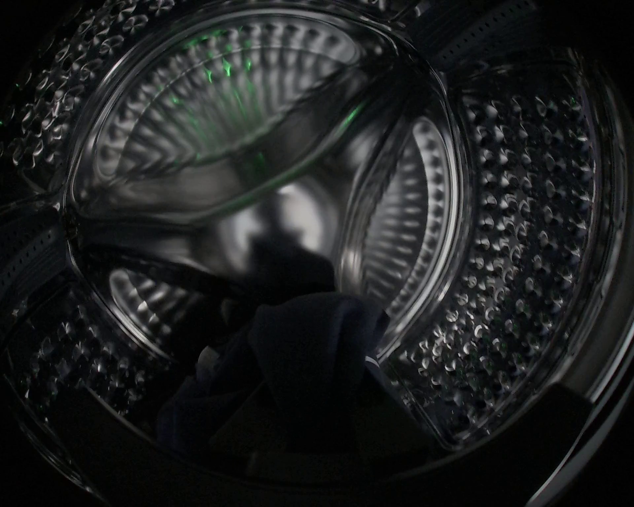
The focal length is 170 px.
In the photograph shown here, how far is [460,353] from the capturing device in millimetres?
169

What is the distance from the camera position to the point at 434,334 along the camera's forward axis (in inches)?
8.49

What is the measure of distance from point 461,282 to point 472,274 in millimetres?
21

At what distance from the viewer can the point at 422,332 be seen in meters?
0.231

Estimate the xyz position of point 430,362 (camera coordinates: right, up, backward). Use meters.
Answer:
(0.167, -0.161, -0.196)

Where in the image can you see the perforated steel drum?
(528, 231)

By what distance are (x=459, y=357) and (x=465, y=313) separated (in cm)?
6.3

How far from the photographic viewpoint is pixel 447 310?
21.4cm

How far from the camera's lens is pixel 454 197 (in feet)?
0.680

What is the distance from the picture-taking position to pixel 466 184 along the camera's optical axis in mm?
185

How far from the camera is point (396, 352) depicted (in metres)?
0.240

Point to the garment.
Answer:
(310, 357)

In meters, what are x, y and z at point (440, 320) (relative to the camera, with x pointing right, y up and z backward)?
(0.190, -0.103, -0.218)

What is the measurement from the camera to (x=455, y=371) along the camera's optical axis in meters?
0.161

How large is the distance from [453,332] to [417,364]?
7.2cm

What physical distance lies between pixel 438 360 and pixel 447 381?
0.109ft
